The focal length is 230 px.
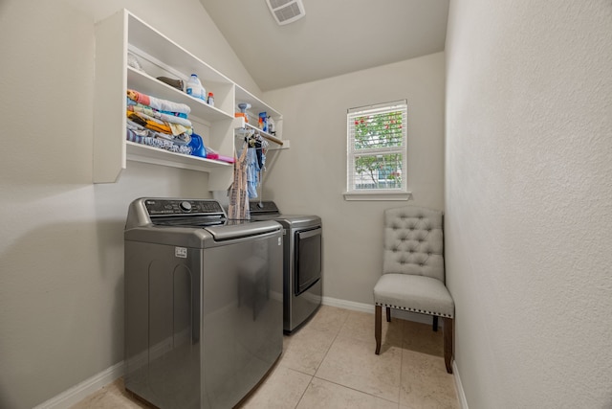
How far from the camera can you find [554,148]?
0.45m

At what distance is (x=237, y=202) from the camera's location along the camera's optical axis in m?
2.13

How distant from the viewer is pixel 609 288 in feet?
1.07

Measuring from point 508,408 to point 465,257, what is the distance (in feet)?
2.28

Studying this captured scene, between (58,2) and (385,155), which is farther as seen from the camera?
(385,155)

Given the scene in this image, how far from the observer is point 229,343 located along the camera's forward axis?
1226 millimetres

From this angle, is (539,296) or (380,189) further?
(380,189)

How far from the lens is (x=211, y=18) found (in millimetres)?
2287

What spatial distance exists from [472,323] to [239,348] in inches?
46.2

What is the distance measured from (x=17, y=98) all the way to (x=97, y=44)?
0.53m

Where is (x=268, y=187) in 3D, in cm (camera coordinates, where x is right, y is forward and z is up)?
(-48, 300, 22)

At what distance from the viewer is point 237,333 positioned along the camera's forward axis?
1.27 meters

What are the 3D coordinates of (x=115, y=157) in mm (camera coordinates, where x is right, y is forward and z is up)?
(-1065, 1308, 262)

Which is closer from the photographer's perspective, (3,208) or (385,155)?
(3,208)

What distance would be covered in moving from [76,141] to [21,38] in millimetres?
502

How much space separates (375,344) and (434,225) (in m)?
1.15

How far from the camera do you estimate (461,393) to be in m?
1.33

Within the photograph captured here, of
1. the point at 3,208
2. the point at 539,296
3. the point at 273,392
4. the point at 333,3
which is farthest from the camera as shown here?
the point at 333,3

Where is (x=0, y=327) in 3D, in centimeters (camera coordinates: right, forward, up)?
(-142, 109, -57)

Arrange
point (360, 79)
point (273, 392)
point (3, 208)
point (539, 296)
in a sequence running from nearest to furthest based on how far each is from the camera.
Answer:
point (539, 296), point (3, 208), point (273, 392), point (360, 79)

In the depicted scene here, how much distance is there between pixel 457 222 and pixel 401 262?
0.87 m

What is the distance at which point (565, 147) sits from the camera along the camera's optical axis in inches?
16.4

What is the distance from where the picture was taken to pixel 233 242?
4.06 feet
